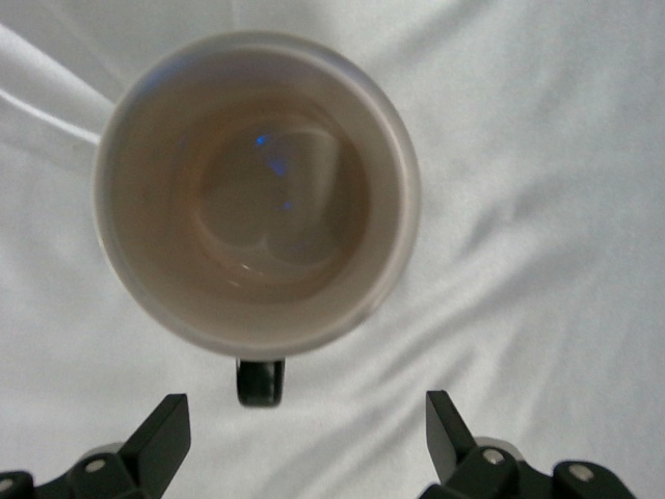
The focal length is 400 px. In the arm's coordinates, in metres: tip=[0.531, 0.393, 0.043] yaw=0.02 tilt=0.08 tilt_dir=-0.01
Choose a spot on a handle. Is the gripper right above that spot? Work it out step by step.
Handle: pixel (260, 384)
Spot straight below the gripper: (306, 354)
Gap right in the image ≈ -0.019 m
Gap up in the image ≈ 0.007 m (measured in the arm's xy plane; from this camera angle, the point appears below the landing spot)
Image right, in the arm's axes = (cos(yaw), sin(yaw)) = (cos(0.02), sin(0.02)) = (1.000, 0.020)
Image up, in the arm's axes = (-sin(yaw), cos(yaw)) = (-0.020, 1.000)
Move = gap right * image right + gap up * image up = -0.019 * (1.000, 0.020) + 0.007 * (-0.020, 1.000) = (-0.019, 0.007) m
Goal = tip + move = (0.531, 0.393) + (-0.019, 0.007) = (0.512, 0.400) m
Length of the move = sqrt((-0.019)^2 + 0.007^2) = 0.02025 m
Lined up (within 0.02 m)? 0.02025 >= 0.02, so no
